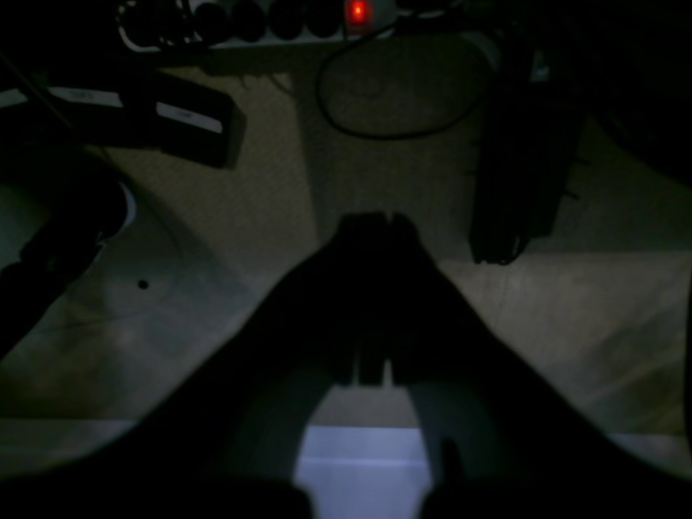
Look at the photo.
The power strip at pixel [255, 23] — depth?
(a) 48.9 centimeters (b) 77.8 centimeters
(a) 48.9 centimeters
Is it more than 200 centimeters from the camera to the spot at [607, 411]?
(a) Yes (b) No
(b) No
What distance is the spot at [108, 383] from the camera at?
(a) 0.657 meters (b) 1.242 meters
(b) 1.242 meters
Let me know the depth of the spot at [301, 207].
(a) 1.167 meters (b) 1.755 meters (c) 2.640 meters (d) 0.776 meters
(d) 0.776 meters
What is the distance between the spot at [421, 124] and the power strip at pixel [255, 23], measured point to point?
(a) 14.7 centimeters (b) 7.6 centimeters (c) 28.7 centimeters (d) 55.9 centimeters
(c) 28.7 centimeters
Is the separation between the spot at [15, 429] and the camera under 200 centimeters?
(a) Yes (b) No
(a) Yes
